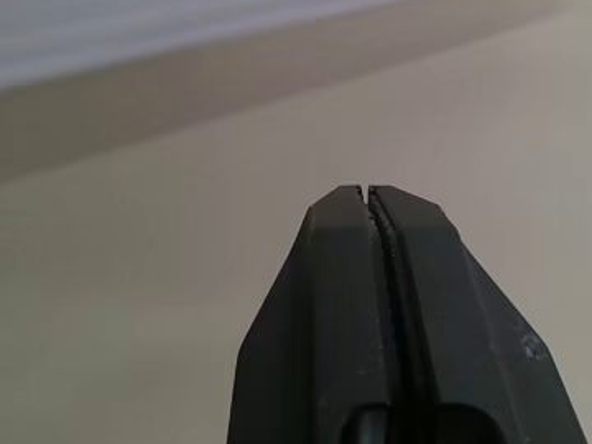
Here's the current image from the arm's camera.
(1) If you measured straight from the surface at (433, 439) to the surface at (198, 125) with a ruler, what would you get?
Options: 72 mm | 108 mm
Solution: 72 mm
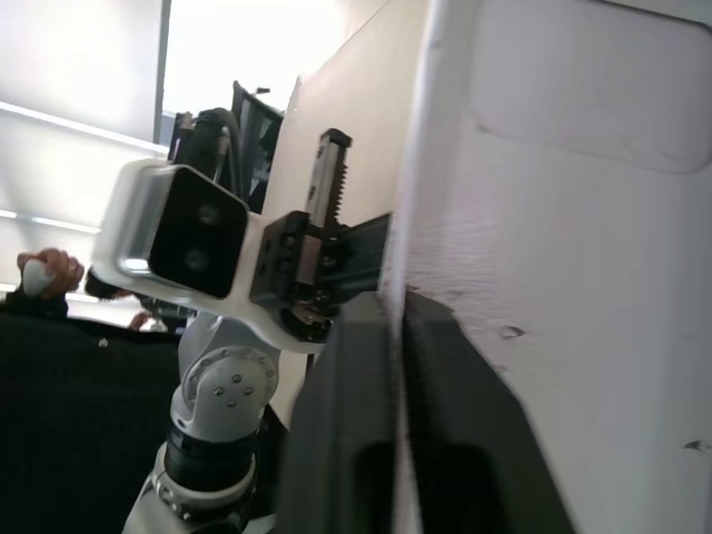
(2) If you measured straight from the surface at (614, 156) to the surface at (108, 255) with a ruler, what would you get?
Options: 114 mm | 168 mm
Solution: 168 mm
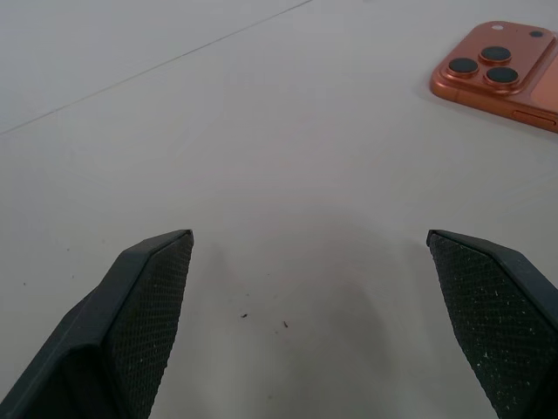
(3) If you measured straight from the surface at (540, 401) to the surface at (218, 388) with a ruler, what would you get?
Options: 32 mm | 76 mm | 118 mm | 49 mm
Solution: 76 mm
